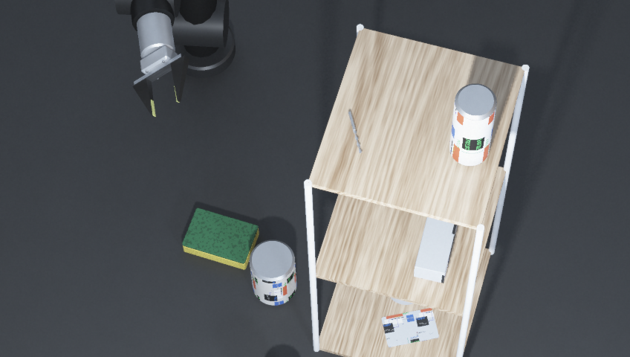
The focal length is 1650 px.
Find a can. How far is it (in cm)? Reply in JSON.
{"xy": [472, 124], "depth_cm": 208.0}
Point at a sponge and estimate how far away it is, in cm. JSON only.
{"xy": [221, 238], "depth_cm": 278.6}
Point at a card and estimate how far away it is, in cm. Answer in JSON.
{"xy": [410, 327], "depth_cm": 272.9}
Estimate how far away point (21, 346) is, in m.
2.738
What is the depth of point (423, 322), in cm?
273.3
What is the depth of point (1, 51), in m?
2.996
